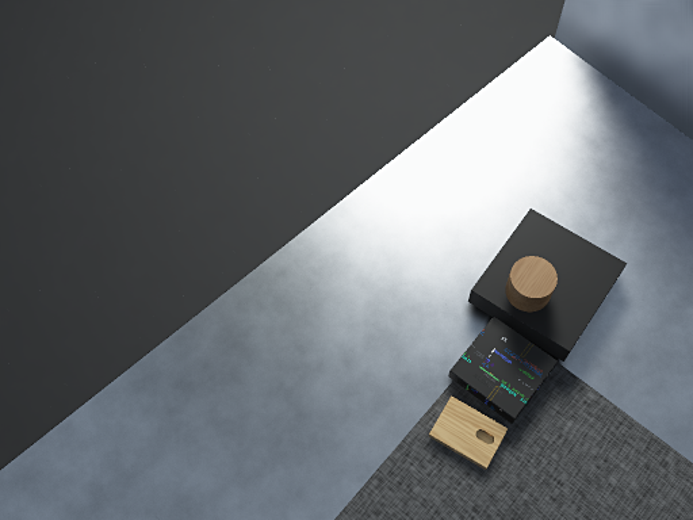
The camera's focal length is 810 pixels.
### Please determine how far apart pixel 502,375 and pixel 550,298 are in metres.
0.103 meters.

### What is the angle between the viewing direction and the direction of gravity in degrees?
27 degrees.

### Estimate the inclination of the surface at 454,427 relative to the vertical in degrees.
90 degrees.

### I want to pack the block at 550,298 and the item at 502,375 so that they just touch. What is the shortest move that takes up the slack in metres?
0.006 meters.

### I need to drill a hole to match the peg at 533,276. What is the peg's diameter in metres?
0.050 meters.

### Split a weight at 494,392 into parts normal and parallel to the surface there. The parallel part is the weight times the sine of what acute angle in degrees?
1 degree.

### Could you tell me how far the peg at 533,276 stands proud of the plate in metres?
0.037 meters.

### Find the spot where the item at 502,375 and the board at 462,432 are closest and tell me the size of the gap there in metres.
0.009 meters.

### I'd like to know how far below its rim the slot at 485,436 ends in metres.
0.005 meters.

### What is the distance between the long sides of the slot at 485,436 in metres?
0.011 meters.

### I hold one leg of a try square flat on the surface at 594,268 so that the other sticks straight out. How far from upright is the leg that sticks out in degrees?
0 degrees.

